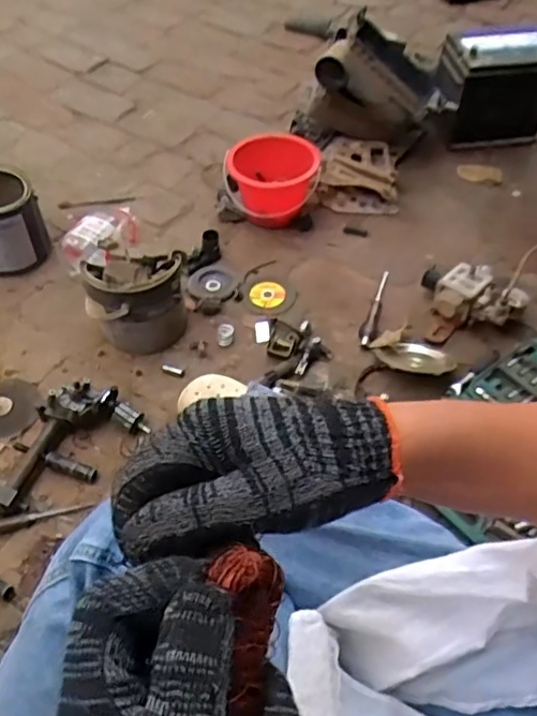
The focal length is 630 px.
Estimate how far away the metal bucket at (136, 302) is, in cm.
105.8
